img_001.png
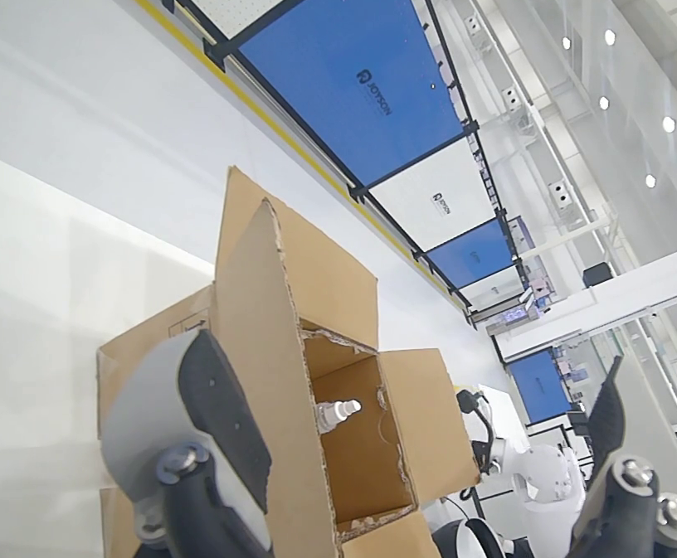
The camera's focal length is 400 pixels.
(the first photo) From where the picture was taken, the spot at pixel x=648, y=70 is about 7.27 m away.
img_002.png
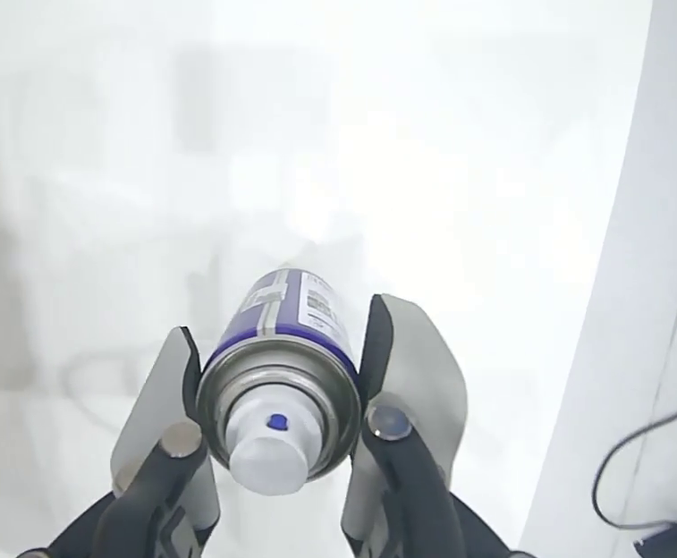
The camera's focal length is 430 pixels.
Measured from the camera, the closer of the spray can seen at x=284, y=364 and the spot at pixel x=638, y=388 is the spray can seen at x=284, y=364.
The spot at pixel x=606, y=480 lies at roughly 0.85 m from the camera.
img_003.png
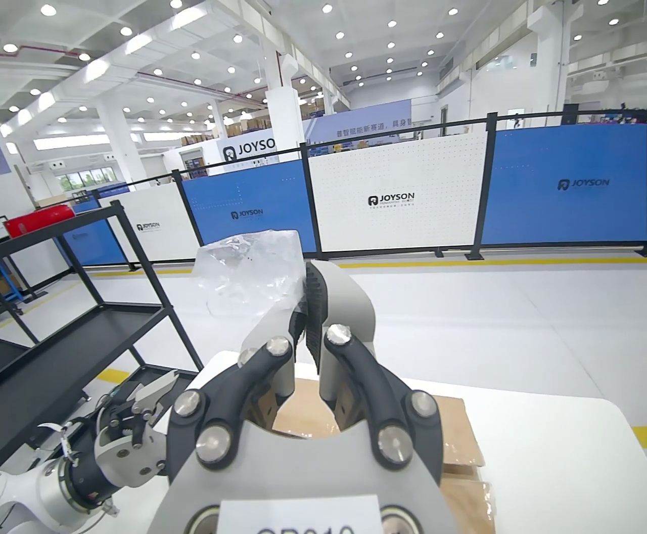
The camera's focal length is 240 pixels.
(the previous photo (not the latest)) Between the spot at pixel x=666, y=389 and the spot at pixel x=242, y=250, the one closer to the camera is the spot at pixel x=242, y=250.
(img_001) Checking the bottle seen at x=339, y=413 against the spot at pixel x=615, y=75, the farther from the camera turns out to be the spot at pixel x=615, y=75.
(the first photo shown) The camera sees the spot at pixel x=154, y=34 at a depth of 2.00 m.
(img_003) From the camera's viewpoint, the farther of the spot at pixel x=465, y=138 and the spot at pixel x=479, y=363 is the spot at pixel x=465, y=138.
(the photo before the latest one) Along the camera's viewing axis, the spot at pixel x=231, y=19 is 0.18 m out.
